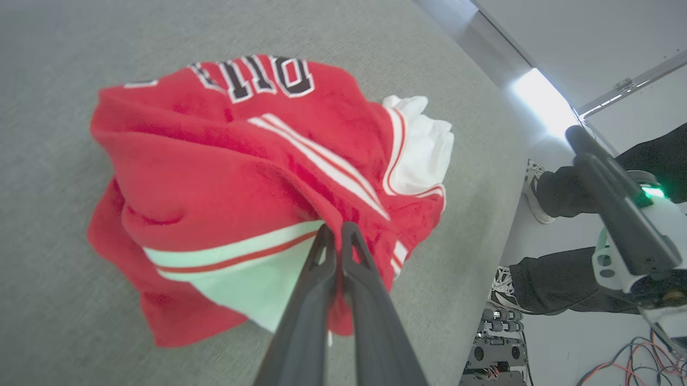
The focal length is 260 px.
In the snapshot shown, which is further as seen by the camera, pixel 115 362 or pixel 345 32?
pixel 345 32

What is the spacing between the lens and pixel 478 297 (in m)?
0.28

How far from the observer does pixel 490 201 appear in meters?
0.33

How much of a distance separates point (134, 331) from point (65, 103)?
168mm

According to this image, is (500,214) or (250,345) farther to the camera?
(500,214)

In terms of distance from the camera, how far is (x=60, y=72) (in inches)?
7.41

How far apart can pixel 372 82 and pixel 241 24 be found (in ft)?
0.50

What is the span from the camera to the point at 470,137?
0.35 m

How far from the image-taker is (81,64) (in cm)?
19.6

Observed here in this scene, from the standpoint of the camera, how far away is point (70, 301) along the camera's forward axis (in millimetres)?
143

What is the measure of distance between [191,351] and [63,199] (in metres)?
0.12

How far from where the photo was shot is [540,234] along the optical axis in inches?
34.83

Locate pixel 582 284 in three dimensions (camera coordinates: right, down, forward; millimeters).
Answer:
(489, 202, 515)

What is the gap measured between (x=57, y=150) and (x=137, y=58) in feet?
0.32

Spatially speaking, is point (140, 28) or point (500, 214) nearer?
point (140, 28)

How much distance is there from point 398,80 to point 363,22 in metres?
0.10

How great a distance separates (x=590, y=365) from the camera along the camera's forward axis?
0.71 meters

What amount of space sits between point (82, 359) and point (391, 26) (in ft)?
1.52

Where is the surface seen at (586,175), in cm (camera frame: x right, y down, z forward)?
(18.2, -0.8, 19.0)

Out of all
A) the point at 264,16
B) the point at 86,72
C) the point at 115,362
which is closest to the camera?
the point at 115,362

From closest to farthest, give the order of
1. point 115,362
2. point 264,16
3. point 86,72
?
1. point 115,362
2. point 86,72
3. point 264,16

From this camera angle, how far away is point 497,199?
336 mm

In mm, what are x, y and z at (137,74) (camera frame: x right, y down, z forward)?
(-166, -90, 209)
